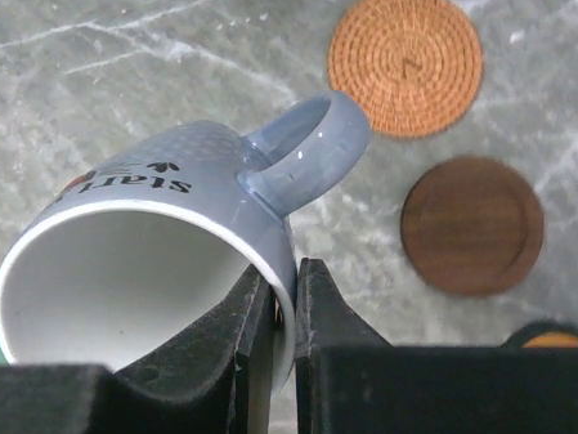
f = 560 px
Give me the range from the camera to the spot at pixel [148, 348]. Measure in cm. 16 cm.
Distance between the spot at pixel [478, 338] and the spot at pixel [148, 348] please
Measure in cm. 26 cm.
Quick one: depth of the spot at pixel [291, 12] in cm? 37 cm.
Please give distance of the spot at pixel [180, 45] from the spot at pixel [568, 14]. Measure in cm. 26 cm.
